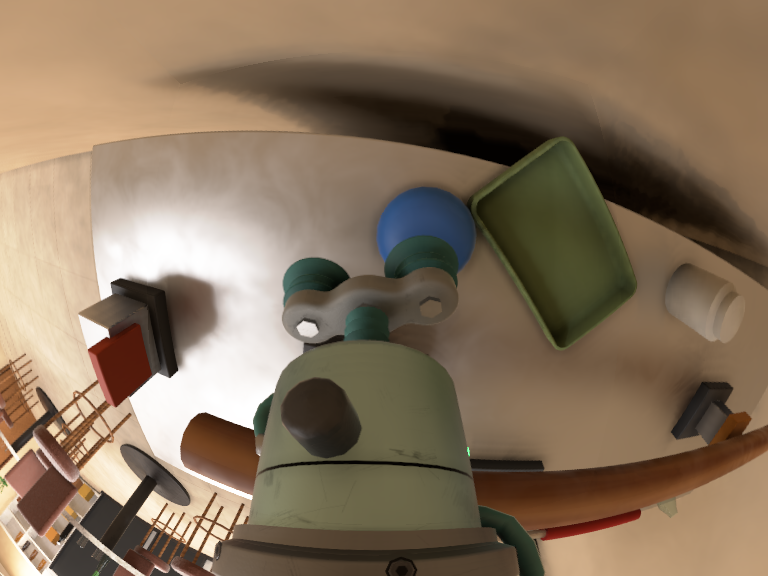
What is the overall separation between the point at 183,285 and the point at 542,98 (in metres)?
0.373

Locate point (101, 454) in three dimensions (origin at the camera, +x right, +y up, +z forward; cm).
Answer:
(-356.7, -210.2, 217.4)

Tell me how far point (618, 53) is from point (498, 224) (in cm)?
14.4

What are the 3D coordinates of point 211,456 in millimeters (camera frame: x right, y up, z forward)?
(-103, -100, 139)

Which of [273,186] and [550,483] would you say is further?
[273,186]

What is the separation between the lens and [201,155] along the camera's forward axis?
0.200m

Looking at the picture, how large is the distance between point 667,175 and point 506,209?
0.982 feet

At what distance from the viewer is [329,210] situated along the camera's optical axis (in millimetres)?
209

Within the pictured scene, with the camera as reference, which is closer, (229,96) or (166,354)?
(166,354)

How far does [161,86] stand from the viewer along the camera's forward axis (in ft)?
0.827

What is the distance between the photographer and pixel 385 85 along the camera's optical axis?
276 millimetres

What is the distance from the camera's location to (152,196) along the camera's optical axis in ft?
0.705

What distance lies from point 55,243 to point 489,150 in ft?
8.661

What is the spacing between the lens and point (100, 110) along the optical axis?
0.293 metres

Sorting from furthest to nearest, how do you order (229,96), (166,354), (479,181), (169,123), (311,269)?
(169,123) > (229,96) > (166,354) > (479,181) > (311,269)

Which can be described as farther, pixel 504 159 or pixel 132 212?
pixel 504 159

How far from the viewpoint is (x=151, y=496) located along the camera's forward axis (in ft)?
7.429

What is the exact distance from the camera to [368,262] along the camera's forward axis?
0.219 metres

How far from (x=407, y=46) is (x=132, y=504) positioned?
342.3 centimetres

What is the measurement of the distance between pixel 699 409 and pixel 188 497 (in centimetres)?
337.8

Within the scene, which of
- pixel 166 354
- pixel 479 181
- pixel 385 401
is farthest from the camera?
pixel 166 354

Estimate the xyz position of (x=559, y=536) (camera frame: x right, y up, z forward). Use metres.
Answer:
(0.287, -0.406, 0.313)

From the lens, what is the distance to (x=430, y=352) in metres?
0.240
